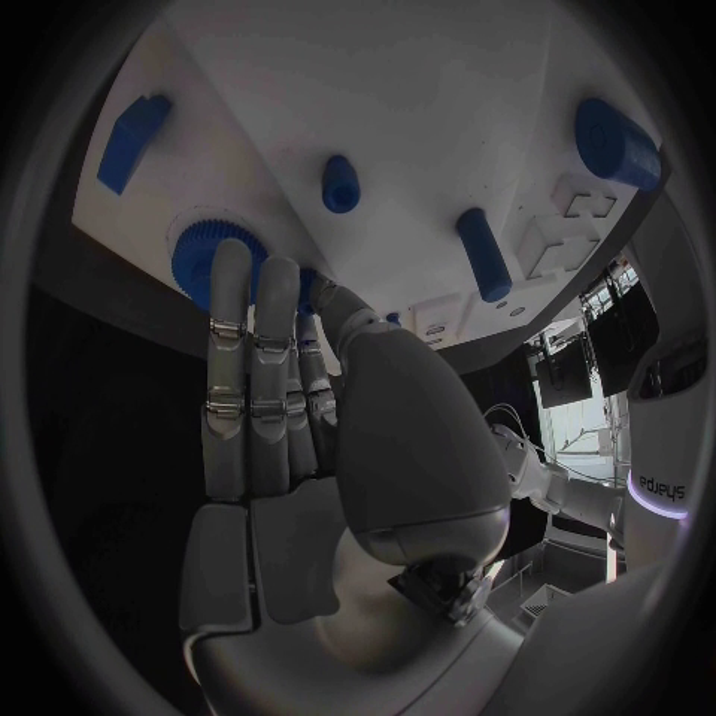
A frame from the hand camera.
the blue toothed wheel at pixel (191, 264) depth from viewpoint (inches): 3.3
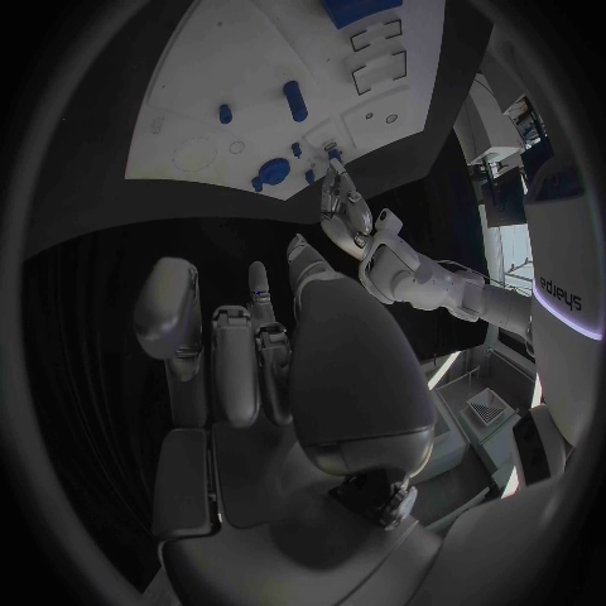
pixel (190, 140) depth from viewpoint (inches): 5.8
